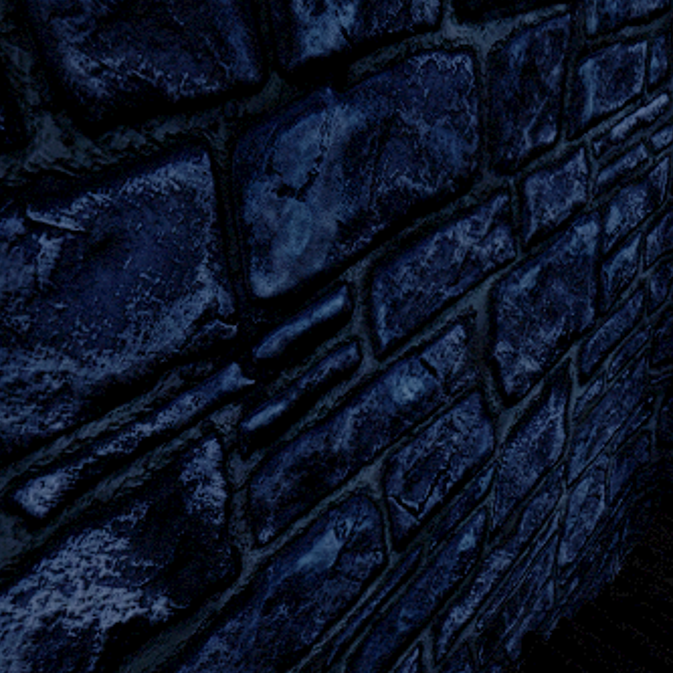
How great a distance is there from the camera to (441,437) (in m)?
2.97

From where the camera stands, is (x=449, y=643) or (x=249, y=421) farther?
(x=449, y=643)

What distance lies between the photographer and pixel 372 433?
101 inches

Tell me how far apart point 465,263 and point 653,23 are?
74.1 inches

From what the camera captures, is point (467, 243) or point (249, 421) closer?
point (249, 421)

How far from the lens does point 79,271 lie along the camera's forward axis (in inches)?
60.4

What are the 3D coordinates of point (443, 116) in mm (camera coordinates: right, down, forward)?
(390, -795, 2217)

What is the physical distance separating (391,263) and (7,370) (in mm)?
1245

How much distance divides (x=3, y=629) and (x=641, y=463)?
5.19m

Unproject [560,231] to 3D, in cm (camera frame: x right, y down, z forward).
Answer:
(115, -54, 315)

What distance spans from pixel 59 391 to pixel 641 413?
4802 mm

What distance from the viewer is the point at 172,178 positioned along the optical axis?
160 cm

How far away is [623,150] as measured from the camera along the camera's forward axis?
338 cm

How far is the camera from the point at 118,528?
1882 mm

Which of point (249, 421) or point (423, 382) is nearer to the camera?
point (249, 421)

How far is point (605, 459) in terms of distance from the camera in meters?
4.85

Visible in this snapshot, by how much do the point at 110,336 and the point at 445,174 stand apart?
1322 millimetres

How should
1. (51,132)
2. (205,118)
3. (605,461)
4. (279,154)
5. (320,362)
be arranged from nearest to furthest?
(51,132), (205,118), (279,154), (320,362), (605,461)

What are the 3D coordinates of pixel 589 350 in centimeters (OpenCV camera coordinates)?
(159, 8, 393)

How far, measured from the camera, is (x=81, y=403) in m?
1.67

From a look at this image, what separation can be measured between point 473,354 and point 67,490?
1779 mm

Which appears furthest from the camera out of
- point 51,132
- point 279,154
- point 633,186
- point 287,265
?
point 633,186

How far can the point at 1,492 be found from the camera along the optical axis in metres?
1.61
